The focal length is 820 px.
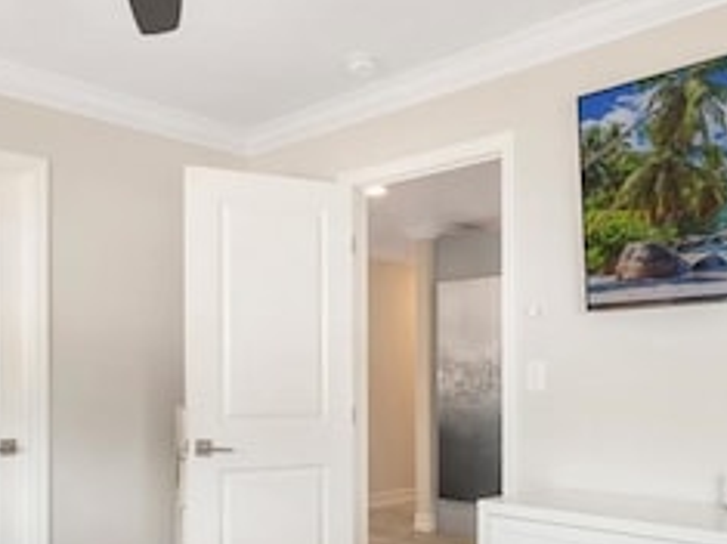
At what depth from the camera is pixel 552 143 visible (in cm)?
311

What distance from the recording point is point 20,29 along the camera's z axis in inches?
117

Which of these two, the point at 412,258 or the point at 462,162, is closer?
the point at 462,162

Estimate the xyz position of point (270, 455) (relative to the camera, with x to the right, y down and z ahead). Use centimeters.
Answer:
(-41, 79, 340)

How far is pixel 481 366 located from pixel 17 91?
13.3 feet

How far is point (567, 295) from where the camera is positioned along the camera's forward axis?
3.02 meters

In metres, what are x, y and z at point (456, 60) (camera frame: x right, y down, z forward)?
(0.34, -0.81, 3.39)

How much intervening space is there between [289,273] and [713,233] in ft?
5.46

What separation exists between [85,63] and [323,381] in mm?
1655

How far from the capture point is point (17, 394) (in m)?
3.26

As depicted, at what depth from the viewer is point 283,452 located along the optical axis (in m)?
3.43

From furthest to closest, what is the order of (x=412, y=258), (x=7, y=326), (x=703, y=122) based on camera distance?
(x=412, y=258)
(x=7, y=326)
(x=703, y=122)

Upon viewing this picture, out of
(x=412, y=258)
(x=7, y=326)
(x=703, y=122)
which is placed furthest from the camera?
(x=412, y=258)

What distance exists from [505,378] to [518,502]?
633mm

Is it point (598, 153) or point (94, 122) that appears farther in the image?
point (94, 122)

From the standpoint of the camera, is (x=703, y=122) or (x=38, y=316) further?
(x=38, y=316)

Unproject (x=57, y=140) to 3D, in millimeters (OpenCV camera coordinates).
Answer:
(-1336, -554, 3487)

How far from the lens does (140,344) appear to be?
12.1 ft

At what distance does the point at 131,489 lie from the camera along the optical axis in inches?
140

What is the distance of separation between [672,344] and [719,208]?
1.47ft

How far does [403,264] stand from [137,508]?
15.1 feet

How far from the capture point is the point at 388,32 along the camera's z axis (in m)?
3.14

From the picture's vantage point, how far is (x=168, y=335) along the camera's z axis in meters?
3.81
